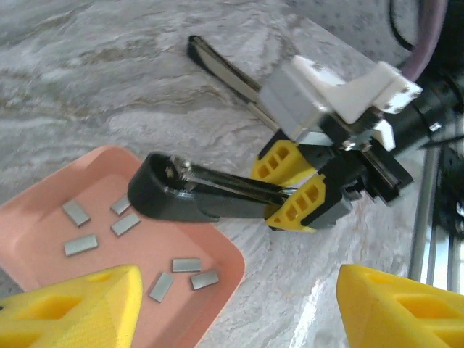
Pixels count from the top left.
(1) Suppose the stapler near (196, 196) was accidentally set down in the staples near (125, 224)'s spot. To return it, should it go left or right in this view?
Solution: right
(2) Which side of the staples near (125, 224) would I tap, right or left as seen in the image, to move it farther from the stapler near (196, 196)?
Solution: right
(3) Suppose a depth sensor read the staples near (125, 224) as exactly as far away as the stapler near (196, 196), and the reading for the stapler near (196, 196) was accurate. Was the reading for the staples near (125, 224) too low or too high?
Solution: too low
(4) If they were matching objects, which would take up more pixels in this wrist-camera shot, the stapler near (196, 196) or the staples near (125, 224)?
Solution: the stapler
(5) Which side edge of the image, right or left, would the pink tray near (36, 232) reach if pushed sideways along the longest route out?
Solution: right
